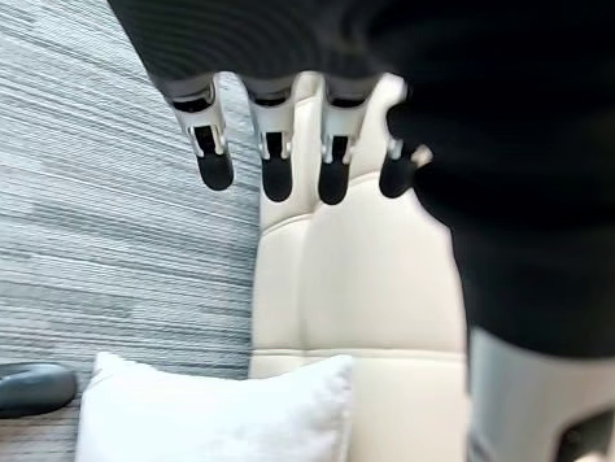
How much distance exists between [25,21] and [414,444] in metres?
0.756

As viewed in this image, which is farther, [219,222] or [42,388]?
[219,222]

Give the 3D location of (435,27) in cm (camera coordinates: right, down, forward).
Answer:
(1.7, -2.6, 5.3)

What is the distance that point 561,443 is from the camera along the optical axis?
0.182ft

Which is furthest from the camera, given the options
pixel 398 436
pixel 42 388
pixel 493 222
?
pixel 42 388

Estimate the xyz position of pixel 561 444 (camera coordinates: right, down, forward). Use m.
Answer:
(0.037, 0.032, 0.056)

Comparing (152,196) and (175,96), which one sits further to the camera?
(152,196)

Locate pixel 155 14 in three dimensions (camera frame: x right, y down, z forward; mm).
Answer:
(-27, -39, 80)

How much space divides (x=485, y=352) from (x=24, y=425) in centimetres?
62.6

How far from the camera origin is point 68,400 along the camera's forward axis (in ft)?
1.734

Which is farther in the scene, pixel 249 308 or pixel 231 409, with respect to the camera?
pixel 249 308

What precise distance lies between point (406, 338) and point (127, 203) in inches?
18.34

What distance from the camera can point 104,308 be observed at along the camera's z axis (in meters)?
0.585

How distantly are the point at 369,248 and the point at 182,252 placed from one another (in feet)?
1.081

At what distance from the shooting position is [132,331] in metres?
0.593

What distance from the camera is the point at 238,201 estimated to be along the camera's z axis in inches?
28.05

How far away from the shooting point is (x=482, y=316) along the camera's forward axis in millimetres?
59

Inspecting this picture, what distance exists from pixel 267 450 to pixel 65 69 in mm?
613

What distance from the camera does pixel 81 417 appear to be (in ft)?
1.667

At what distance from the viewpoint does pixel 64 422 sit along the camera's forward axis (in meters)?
0.531

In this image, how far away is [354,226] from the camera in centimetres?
48.7

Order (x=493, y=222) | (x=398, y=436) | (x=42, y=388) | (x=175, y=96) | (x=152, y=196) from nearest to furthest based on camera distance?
1. (x=493, y=222)
2. (x=175, y=96)
3. (x=398, y=436)
4. (x=42, y=388)
5. (x=152, y=196)

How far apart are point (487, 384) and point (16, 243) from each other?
63.8 cm
